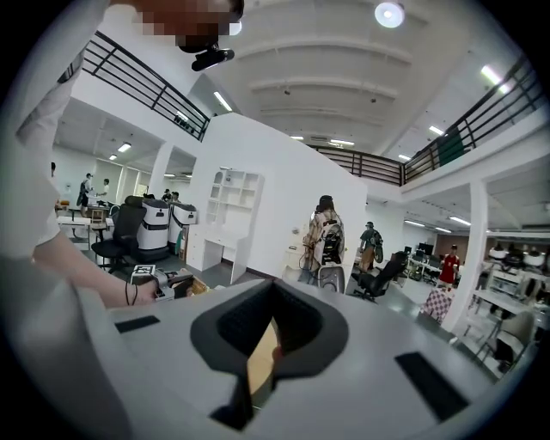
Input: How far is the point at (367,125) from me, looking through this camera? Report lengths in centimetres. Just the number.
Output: 406.7
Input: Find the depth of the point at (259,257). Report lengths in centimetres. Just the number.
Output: 230.6
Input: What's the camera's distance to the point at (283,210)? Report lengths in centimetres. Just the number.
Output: 222.8
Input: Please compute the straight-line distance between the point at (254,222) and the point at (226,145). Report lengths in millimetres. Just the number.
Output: 1907
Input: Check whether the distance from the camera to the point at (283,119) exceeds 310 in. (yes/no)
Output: No.
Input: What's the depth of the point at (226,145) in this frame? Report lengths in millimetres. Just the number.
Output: 2644
